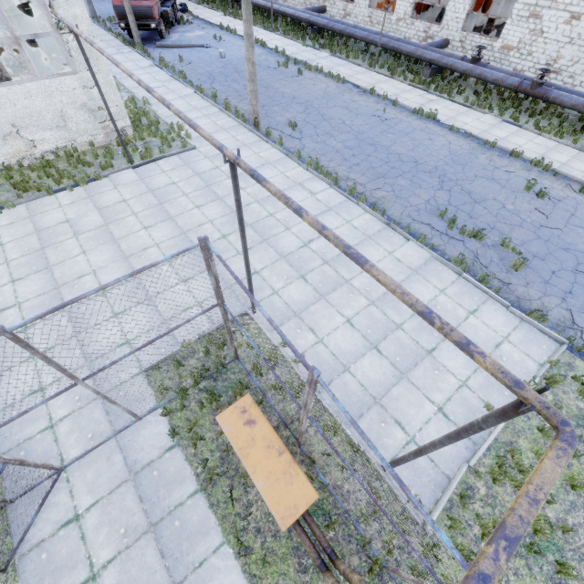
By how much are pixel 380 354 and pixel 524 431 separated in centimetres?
341

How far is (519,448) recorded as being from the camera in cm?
628

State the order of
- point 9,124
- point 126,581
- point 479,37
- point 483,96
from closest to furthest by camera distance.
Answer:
point 126,581
point 9,124
point 483,96
point 479,37

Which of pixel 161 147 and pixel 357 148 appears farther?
pixel 357 148

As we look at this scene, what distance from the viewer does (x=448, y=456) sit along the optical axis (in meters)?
6.15

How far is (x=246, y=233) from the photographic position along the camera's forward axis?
1019 cm

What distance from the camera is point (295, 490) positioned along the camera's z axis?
4.02 meters

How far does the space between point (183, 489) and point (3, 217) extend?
11.4 m

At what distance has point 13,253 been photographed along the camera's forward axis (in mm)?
9367

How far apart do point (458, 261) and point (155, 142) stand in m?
14.0

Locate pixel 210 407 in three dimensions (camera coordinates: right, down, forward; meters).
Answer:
(-1.83, 2.58, 6.54)

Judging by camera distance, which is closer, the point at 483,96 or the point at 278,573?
the point at 278,573

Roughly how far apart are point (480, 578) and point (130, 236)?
1113 centimetres

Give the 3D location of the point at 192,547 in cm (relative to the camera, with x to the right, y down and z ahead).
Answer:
(-176, 455, 519)

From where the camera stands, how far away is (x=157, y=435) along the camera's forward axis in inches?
247

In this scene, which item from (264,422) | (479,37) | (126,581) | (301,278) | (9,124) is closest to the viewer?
(264,422)

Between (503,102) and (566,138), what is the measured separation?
4.10 metres

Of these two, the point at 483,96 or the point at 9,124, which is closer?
the point at 9,124

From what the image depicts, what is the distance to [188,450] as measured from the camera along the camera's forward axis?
6.11 m

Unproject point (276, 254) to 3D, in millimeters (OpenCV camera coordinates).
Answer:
(-526, -1246, 9609)

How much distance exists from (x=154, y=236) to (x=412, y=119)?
14888 mm

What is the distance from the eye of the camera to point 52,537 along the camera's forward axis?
17.1 ft

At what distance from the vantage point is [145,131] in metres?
13.9
